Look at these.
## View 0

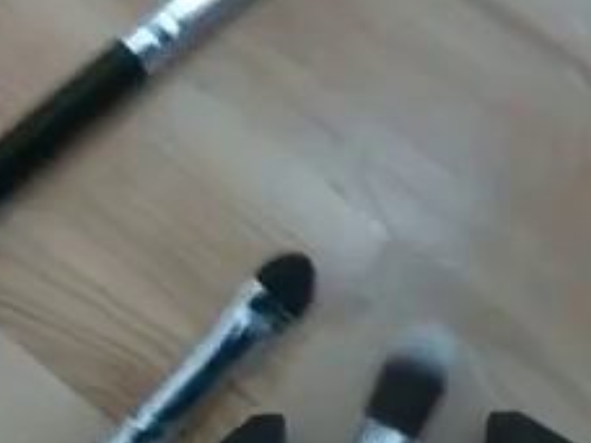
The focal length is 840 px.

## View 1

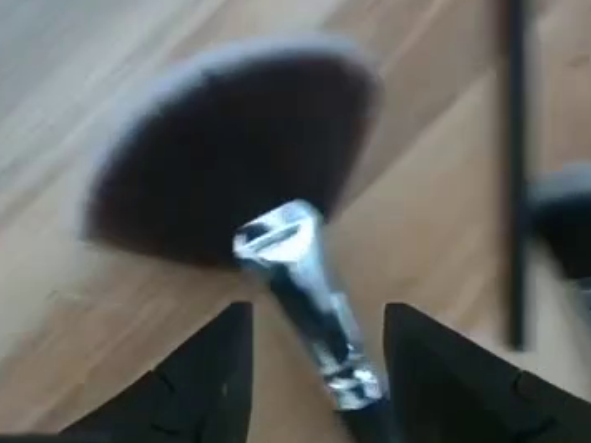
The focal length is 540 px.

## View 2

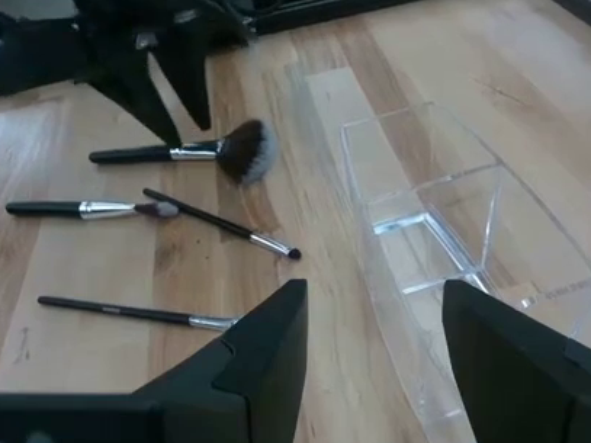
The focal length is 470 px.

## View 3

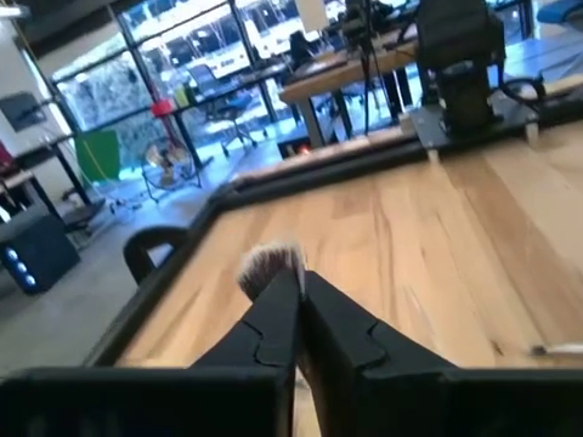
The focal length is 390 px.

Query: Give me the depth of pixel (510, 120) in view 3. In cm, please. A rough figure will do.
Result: Roughly 47 cm.
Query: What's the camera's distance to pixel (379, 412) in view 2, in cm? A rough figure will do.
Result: The depth is 21 cm.
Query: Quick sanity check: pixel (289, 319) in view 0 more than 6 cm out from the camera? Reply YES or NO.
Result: YES
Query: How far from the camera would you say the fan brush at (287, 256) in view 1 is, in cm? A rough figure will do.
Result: About 12 cm from the camera.
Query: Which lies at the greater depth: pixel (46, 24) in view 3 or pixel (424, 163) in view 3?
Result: That's pixel (46, 24) in view 3.
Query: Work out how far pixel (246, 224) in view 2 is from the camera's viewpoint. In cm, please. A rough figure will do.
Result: Around 31 cm.
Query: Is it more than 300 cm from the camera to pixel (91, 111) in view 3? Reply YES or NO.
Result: YES
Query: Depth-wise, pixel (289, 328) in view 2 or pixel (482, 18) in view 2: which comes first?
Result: Pixel (289, 328) in view 2, by the look of it.
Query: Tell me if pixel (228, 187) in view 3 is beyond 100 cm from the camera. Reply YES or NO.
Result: NO
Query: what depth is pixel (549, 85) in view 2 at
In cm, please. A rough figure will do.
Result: Approximately 36 cm.
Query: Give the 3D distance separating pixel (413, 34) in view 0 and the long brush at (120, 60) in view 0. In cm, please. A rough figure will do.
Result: Roughly 4 cm.
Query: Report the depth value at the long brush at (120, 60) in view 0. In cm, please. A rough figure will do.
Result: That's 11 cm.
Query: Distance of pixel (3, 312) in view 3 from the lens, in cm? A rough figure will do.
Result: Its depth is about 272 cm.
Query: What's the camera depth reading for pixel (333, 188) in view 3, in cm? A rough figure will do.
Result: Approximately 54 cm.
